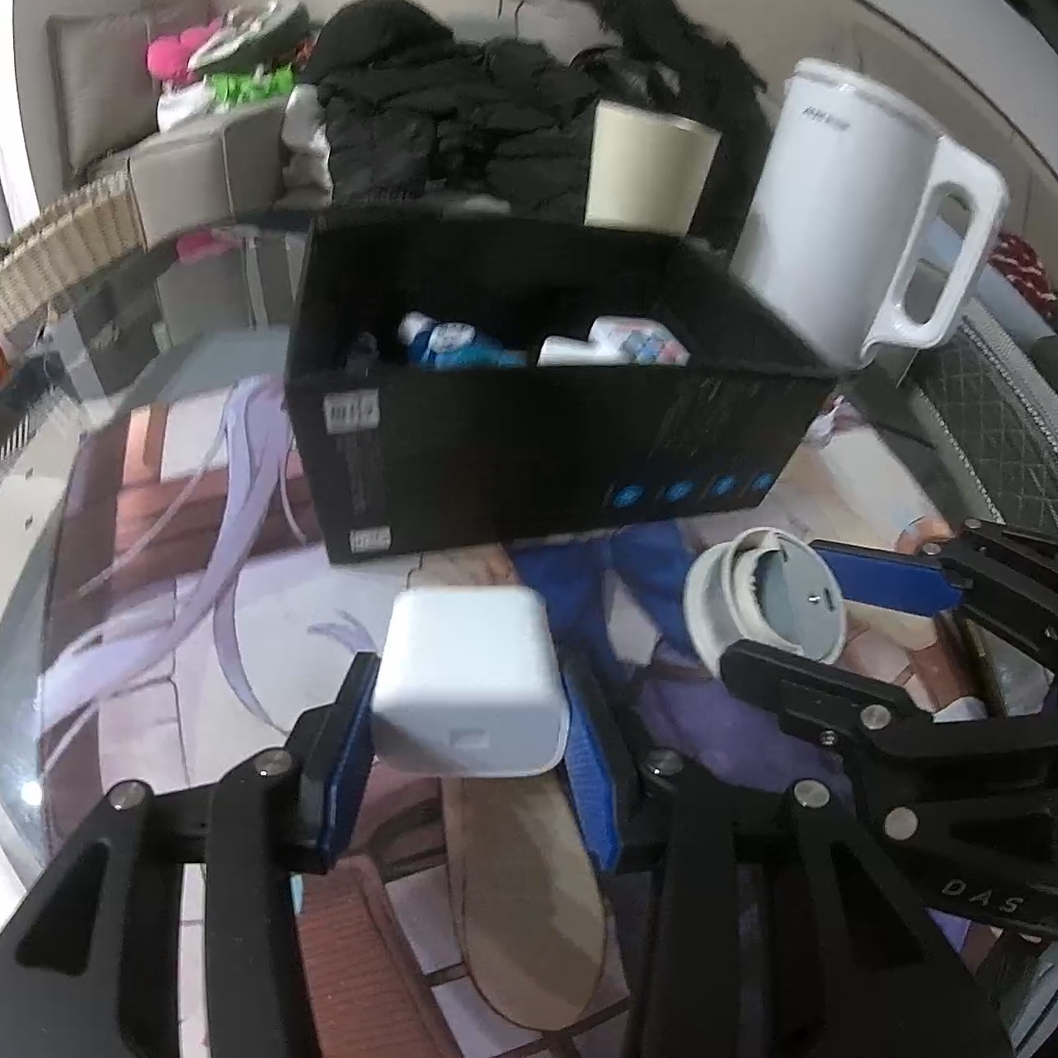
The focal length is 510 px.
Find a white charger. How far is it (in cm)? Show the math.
Pixel: (467, 691)
Opposite edges: (376, 681), (561, 681)
Size in pixels = 561 − 376 = 185 px
True size ≈ 3.9 cm
Distance = focal length × true size / size in pixels = 510 × 3.9 / 185 = 10.8 cm
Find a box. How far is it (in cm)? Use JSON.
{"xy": [416, 460], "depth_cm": 13.2}
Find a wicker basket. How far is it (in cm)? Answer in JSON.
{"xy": [86, 229], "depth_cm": 59.7}
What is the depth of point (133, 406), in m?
0.212
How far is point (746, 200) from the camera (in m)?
0.551
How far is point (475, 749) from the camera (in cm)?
10.2
